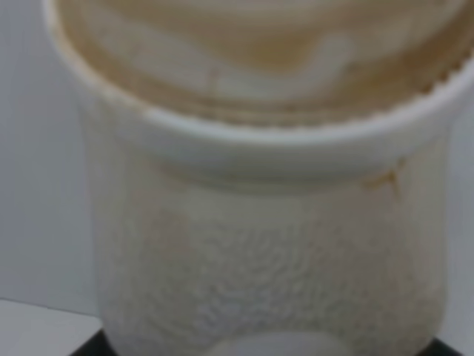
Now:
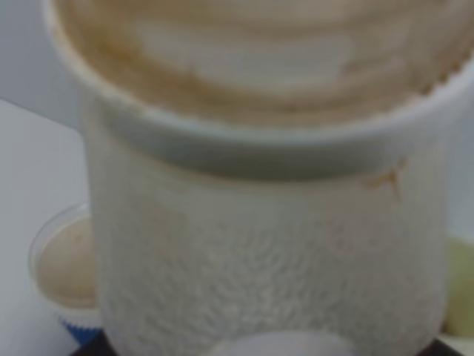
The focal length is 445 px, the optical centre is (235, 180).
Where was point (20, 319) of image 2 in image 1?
out of view
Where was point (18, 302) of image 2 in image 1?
out of view
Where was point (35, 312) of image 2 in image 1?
out of view
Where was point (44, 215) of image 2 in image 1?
out of view
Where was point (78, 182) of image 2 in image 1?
out of view
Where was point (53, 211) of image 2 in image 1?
out of view
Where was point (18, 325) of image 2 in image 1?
out of view
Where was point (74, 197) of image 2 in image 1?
out of view
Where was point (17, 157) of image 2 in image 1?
out of view
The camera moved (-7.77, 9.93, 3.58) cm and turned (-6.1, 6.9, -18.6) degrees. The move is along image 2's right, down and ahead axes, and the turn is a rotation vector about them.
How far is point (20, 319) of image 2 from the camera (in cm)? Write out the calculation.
Same point in image 1: out of view, so can't triangulate
Depth by eye ≈ 31.8 cm
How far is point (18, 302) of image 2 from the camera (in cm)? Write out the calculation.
Same point in image 1: out of view, so can't triangulate
Depth by eye ≈ 32.9 cm
